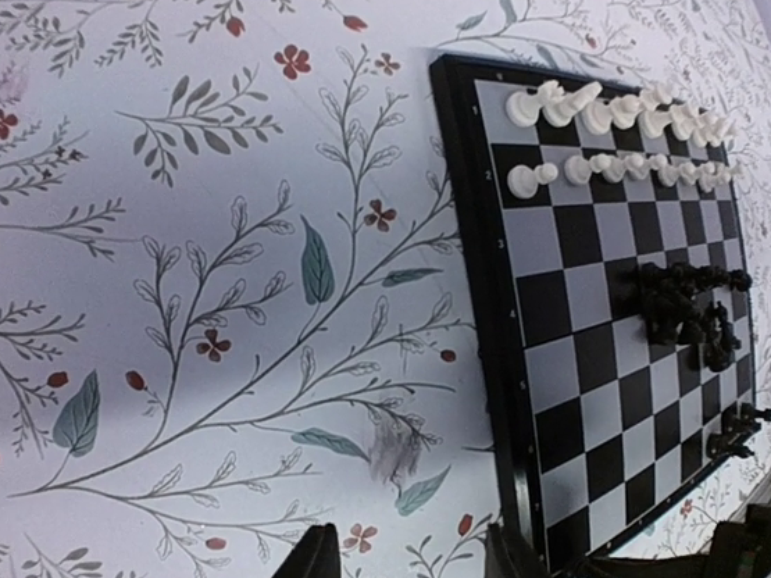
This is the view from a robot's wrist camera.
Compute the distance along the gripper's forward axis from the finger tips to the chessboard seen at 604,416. 125mm
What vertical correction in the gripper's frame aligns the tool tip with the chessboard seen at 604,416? down 67mm
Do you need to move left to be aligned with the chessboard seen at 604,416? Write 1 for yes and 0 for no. 0
